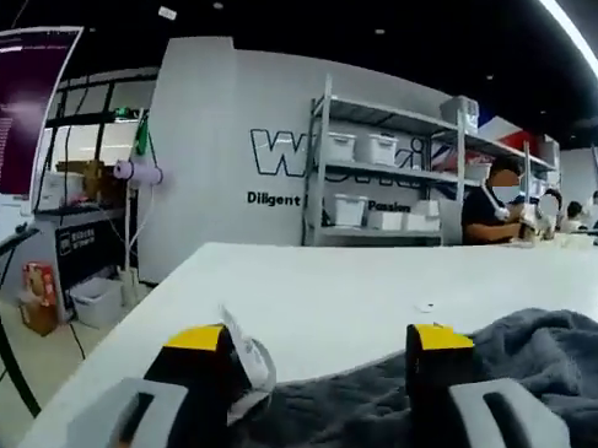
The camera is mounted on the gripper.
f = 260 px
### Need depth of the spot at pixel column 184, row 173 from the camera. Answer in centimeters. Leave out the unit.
232.5

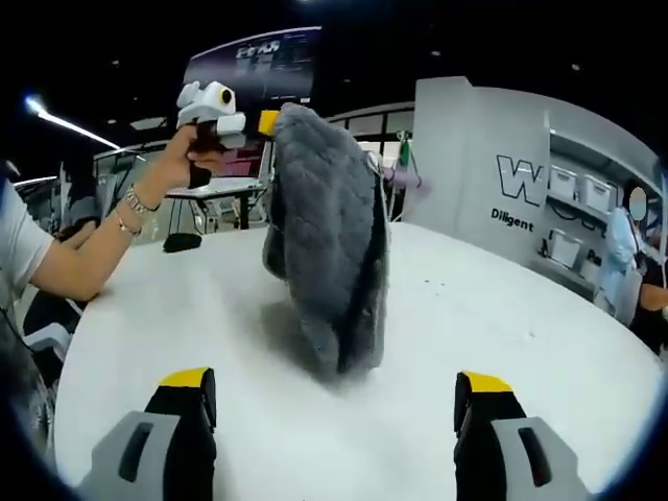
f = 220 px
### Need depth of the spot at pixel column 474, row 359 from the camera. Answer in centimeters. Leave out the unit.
20.9

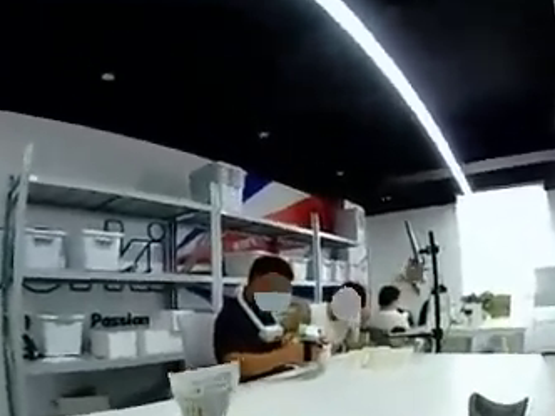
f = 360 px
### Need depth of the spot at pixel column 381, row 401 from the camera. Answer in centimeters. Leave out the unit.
98.0

